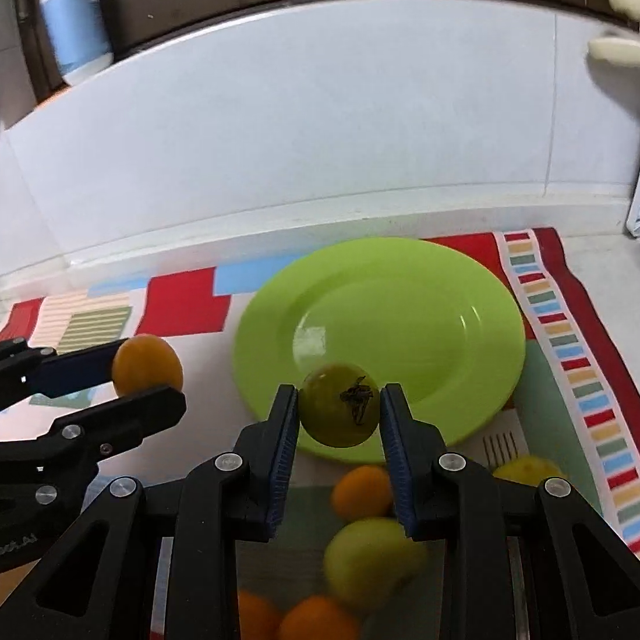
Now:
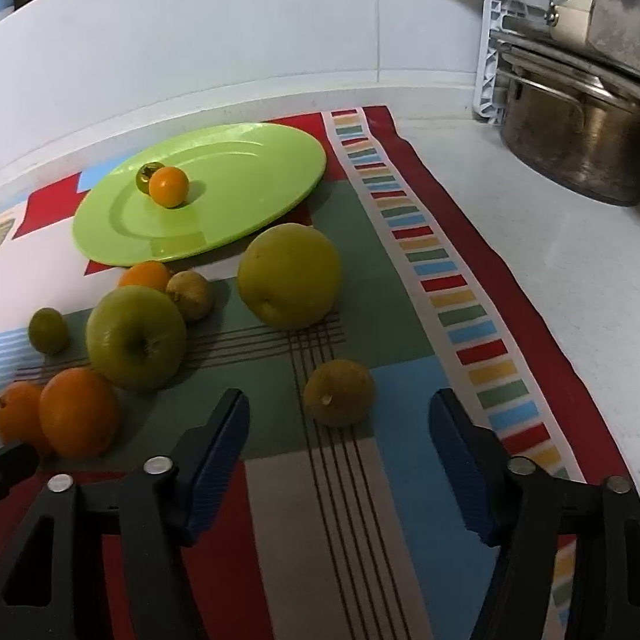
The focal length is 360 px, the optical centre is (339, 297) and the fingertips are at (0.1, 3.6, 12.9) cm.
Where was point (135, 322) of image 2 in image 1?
[399, 570]
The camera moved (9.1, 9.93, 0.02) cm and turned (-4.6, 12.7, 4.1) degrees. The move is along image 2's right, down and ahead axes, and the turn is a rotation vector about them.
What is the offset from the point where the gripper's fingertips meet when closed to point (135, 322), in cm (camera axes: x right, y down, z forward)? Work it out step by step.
In image 1: (399, 570)
Lens distortion: too large to triangulate
Depth ≈ 13.5 cm
Right of the camera ≈ -8.6 cm
Down from the camera ≈ 1.1 cm
From the fingertips = (right, down, depth) - fingertips = (-8.6, 1.1, 13.5) - (0.1, 3.6, 12.9) = (-8.7, -2.5, 0.6) cm
Between the fingers? no
